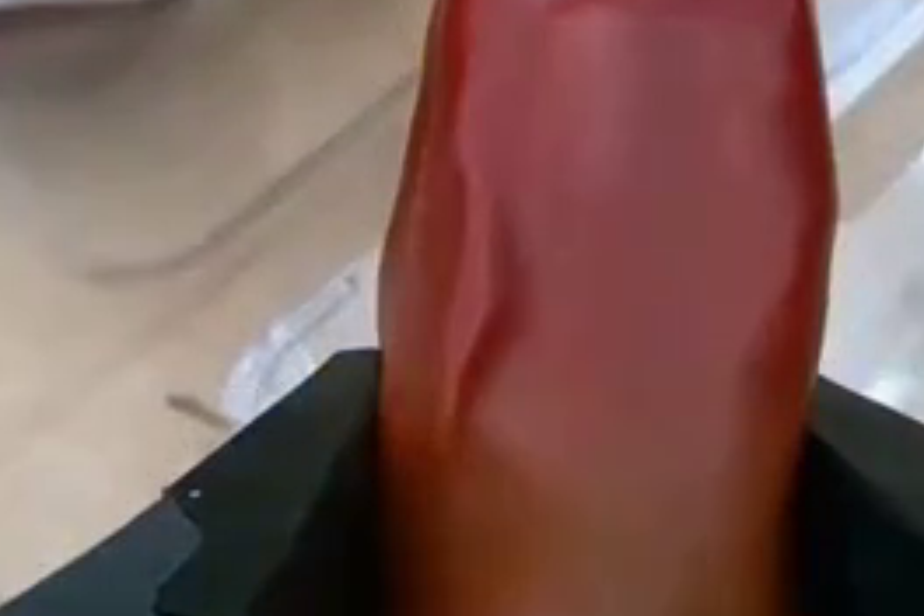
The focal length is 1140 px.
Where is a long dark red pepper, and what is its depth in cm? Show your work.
Pixel: (617, 208)
Edge pixels: (385, 257), (826, 262)
Apparent size = sqrt((826 - 385)^2 + (262 - 257)^2) = 441 px
Actual size: about 3.4 cm
Depth = focal length * actual size / apparent size = 1140 * 3.4 / 441 = 8.8 cm
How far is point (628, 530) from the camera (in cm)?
7.8
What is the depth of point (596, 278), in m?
0.083
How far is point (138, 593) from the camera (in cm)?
6.3
